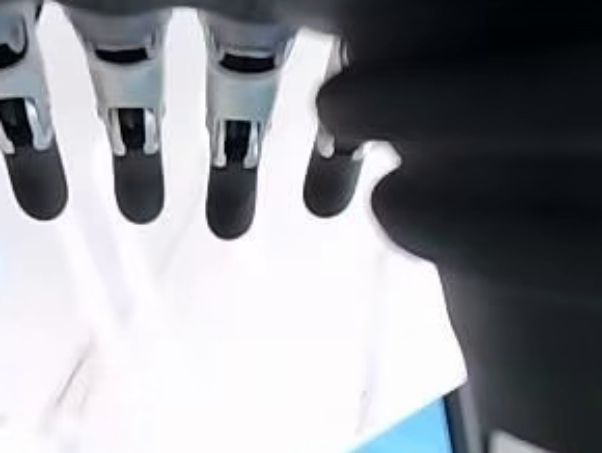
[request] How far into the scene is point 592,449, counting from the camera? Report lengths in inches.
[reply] Depth: 2.4 inches.
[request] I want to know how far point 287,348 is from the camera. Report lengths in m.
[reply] Around 0.975 metres.
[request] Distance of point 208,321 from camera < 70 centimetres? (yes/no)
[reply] no
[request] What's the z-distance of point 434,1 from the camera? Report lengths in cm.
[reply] Approximately 5.9 centimetres.
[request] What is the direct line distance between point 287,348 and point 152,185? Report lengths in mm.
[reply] They're about 827 millimetres apart.
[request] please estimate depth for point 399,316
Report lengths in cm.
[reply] Roughly 111.4 centimetres from the viewpoint.
